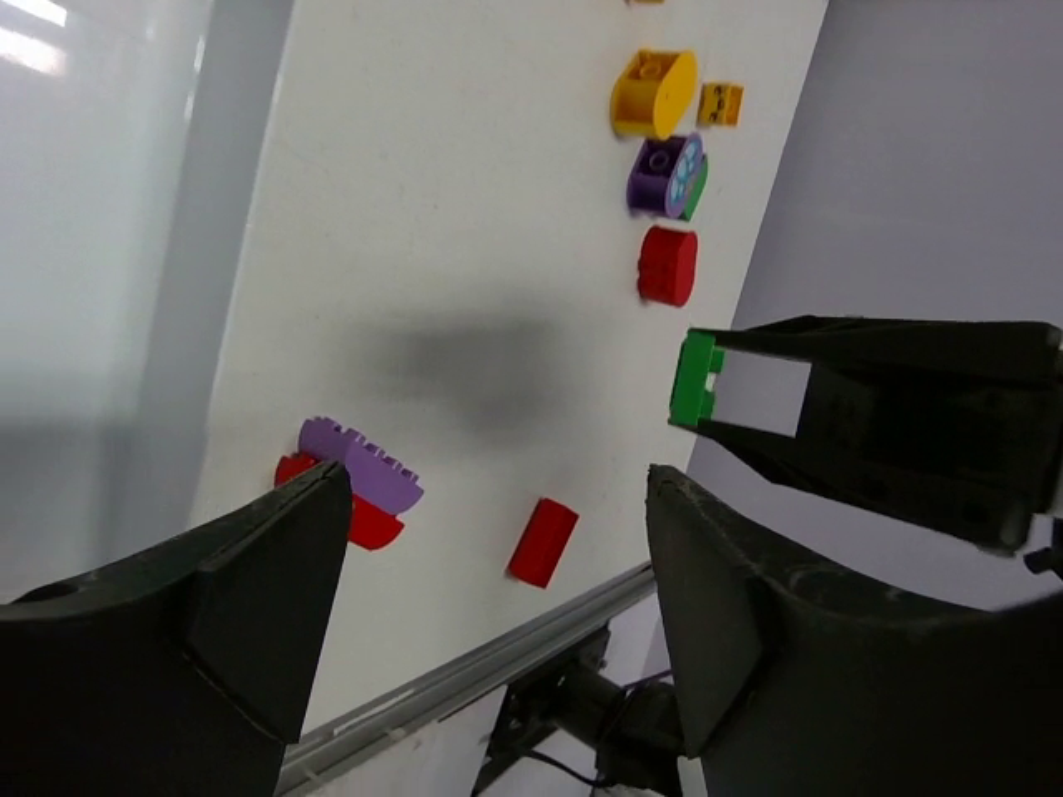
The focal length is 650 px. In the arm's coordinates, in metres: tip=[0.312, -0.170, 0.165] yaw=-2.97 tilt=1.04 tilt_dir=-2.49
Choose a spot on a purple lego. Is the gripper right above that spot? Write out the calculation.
Purple lego: at (389, 485)
Going straight down, the gripper lands at: (201, 365)
Error right in the picture ~ 0.076 m
Error up in the picture ~ -0.090 m
Picture right, in the arm's axes = (cos(yaw), sin(yaw)) = (cos(-2.97), sin(-2.97)) = (-0.985, -0.171)
Picture up, in the arm's axes = (-sin(yaw), cos(yaw)) = (0.171, -0.985)
Move = error right * picture right + error up * picture up = 0.076 * (-0.985, -0.171) + (-0.090) * (0.171, -0.985) = (-0.090, 0.076) m
Target = tip + move = (0.312, -0.170) + (-0.090, 0.076) = (0.222, -0.094) m
Distance to move = sqrt((-0.090)**2 + 0.076**2) = 0.118 m
Lined up (within 0.02 m)? 0.118 >= 0.02, so no
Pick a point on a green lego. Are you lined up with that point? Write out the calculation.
Green lego: at (691, 402)
Going straight down, the gripper lands at: (201, 365)
Error right in the picture ~ 0.116 m
Error up in the picture ~ -0.028 m
Picture right, in the arm's axes = (cos(yaw), sin(yaw)) = (cos(-2.97), sin(-2.97)) = (-0.985, -0.171)
Picture up, in the arm's axes = (-sin(yaw), cos(yaw)) = (0.171, -0.985)
Move = error right * picture right + error up * picture up = 0.116 * (-0.985, -0.171) + (-0.028) * (0.171, -0.985) = (-0.119, 0.008) m
Target = tip + move = (0.312, -0.170) + (-0.119, 0.008) = (0.193, -0.162) m
Distance to move = sqrt((-0.119)**2 + 0.008**2) = 0.119 m
Lined up (within 0.02 m)? 0.119 >= 0.02, so no
